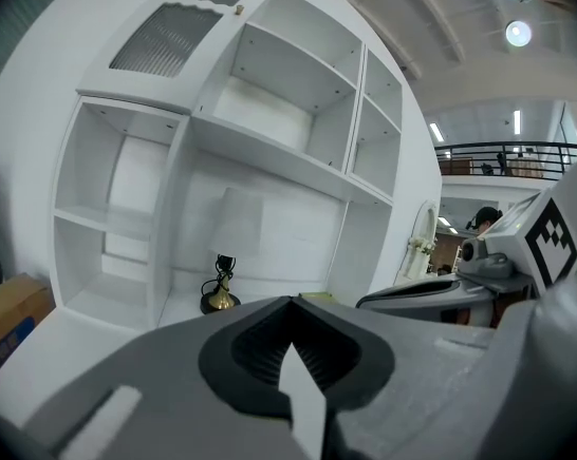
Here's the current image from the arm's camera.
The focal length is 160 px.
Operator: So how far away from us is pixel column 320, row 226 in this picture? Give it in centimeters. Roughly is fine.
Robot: Close to 72 cm.
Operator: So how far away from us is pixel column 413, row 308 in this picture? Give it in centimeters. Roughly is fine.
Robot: Close to 9 cm.
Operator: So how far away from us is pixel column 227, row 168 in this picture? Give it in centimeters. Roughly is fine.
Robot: Close to 51 cm.
